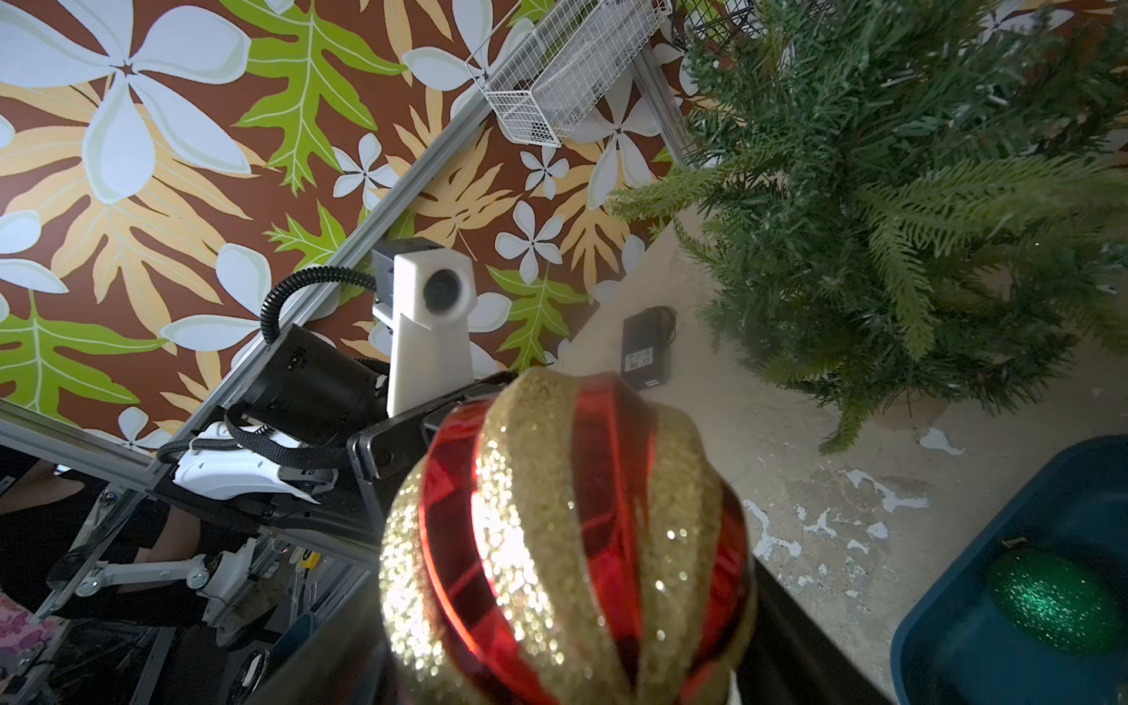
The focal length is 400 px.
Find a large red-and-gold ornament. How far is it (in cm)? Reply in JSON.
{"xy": [566, 564], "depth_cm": 5.9}
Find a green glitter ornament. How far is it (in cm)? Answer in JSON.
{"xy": [1028, 581], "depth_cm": 26.4}
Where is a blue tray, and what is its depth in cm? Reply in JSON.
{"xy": [965, 659], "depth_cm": 29.4}
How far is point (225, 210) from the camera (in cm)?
54.8
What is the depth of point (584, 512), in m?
0.06
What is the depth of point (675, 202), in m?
0.26
